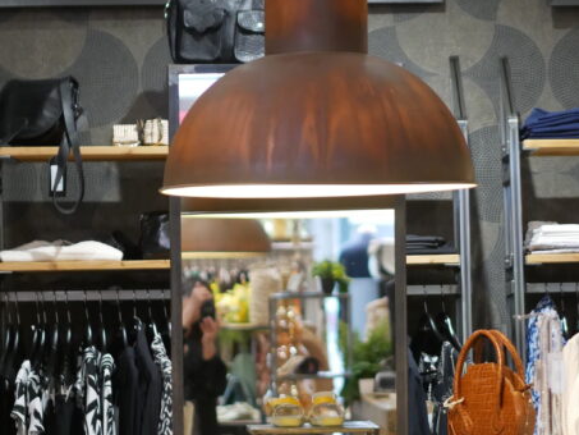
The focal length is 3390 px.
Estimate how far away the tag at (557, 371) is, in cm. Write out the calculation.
Edge pixels: (556, 351), (556, 392)
Physical size ≈ 8.2 cm
Size in pixels = 392 − 351 = 41 px
Depth = focal length × physical size ÷ size in pixels = 3390 × 8.2 ÷ 41 = 678.0 cm
